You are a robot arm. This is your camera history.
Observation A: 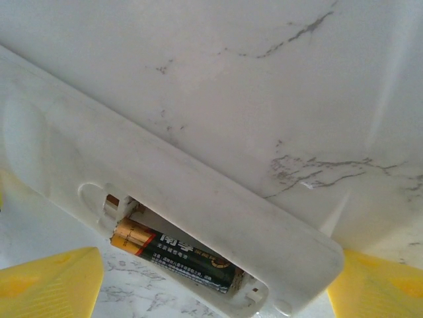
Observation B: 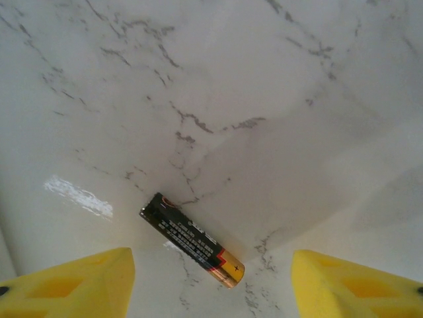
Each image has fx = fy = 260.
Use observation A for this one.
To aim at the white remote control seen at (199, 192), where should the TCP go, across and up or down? left 0.4 centimetres, then up 3.3 centimetres
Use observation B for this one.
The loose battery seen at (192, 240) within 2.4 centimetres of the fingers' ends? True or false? true
